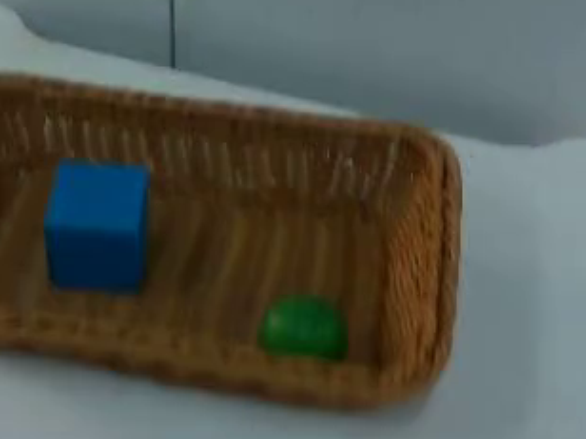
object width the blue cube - 0.052 m
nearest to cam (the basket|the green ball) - the green ball
